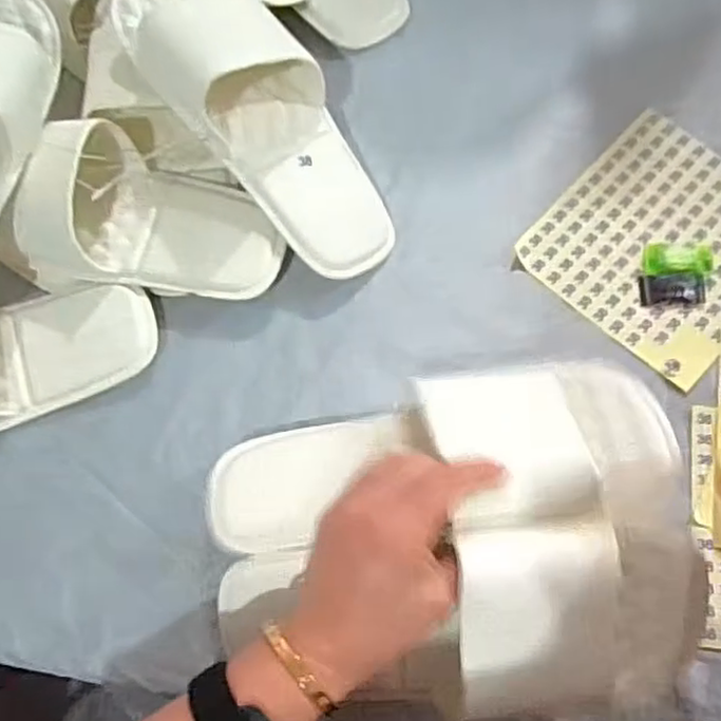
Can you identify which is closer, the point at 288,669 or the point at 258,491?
the point at 288,669

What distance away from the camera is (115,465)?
1.545 feet

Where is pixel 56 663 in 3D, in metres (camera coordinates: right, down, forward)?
(-0.194, 0.194, 0.433)

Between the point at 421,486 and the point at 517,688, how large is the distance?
119 millimetres

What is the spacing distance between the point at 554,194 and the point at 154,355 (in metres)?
0.31

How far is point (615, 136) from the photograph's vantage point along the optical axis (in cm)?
54.8

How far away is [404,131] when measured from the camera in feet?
1.85

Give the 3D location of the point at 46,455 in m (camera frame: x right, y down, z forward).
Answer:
(-0.208, 0.067, 0.478)

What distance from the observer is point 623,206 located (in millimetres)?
526

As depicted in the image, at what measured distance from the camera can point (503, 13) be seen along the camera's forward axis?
1.939 feet

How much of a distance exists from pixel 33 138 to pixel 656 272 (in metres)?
0.43

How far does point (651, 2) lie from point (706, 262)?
222 mm

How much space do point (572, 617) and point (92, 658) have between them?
301 mm

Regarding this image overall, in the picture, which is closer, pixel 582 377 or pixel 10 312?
pixel 582 377

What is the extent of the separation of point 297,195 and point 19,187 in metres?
0.18

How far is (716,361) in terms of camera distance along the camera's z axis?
47.2 centimetres

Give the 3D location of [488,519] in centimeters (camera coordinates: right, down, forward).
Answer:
(6.6, 8.2, 34.7)

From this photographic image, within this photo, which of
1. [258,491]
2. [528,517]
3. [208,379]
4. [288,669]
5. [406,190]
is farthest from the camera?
[406,190]

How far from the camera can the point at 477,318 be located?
494mm

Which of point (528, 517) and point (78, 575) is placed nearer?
point (528, 517)

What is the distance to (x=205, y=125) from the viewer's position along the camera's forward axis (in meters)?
0.49

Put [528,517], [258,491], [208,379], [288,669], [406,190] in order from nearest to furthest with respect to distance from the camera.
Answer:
[288,669]
[528,517]
[258,491]
[208,379]
[406,190]

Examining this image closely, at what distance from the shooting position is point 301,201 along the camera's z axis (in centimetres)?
50.8
